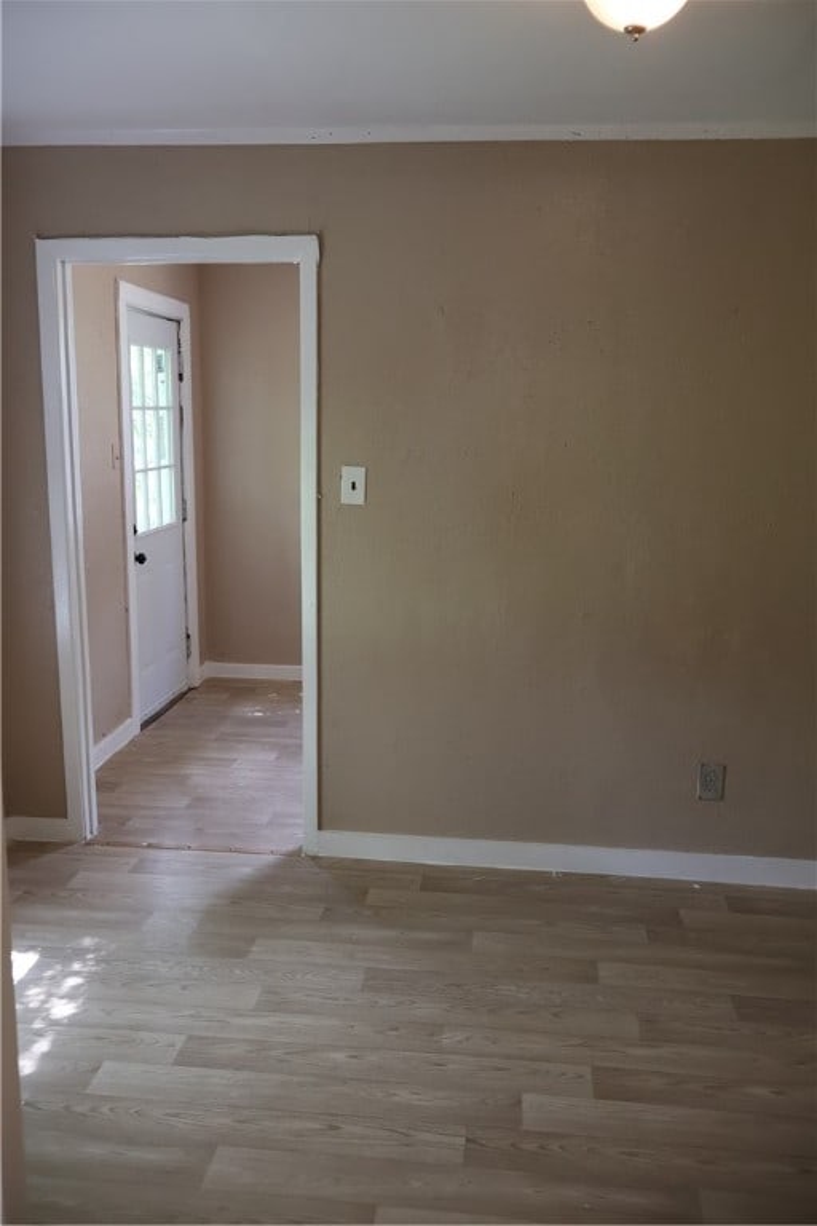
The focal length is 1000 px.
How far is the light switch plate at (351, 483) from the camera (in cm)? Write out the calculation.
Edges: (353, 465), (353, 506)
Physical size ≈ 13.7 cm
Size in pixels = 506 − 465 = 41 px
Distance = focal length × physical size ÷ size in pixels = 1000 × 13.7 ÷ 41 = 334.1 cm
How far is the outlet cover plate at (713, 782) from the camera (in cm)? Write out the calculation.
Edges: (711, 761), (711, 802)
Physical size ≈ 13.8 cm
Size in pixels = 802 − 761 = 41 px
Distance = focal length × physical size ÷ size in pixels = 1000 × 13.8 ÷ 41 = 336.6 cm
